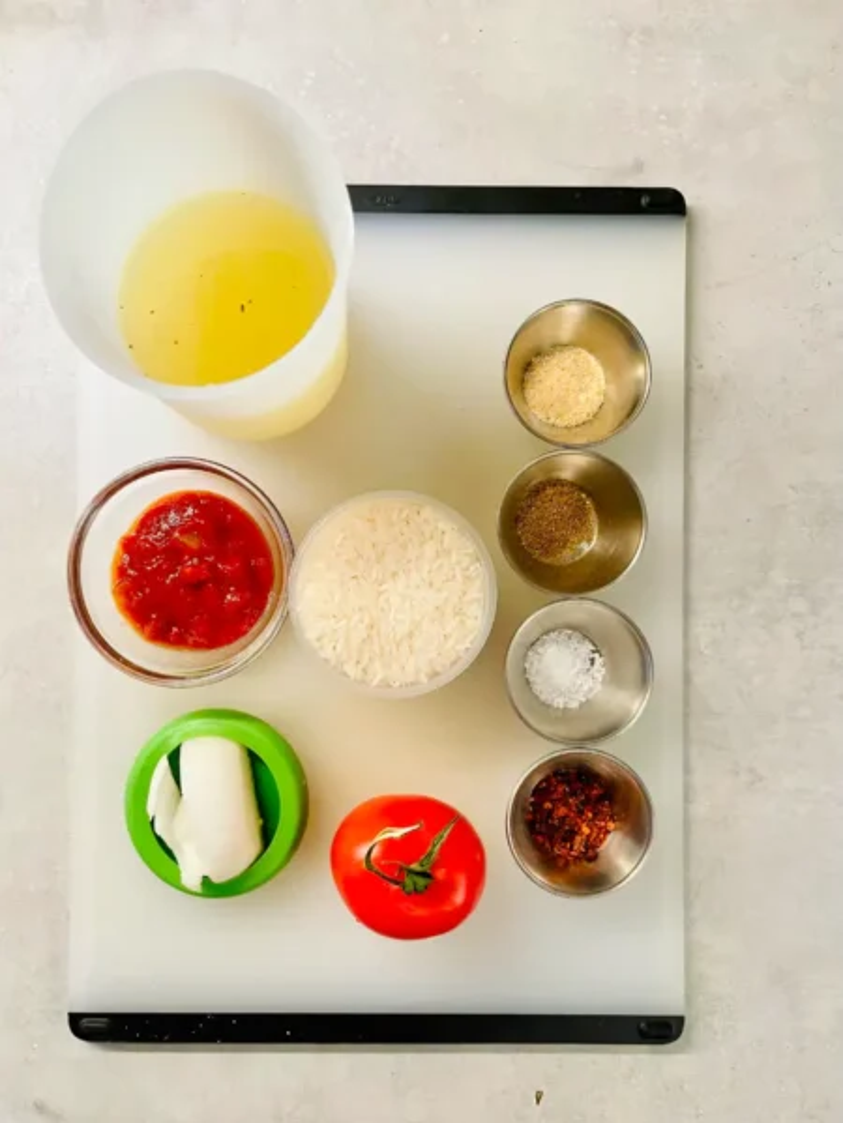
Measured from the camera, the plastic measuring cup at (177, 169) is sixty-nine centimetres away.
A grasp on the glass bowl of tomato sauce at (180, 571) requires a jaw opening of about ten centimetres.
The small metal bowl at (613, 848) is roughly six centimetres across.
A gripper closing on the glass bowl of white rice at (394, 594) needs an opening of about nine centimetres.
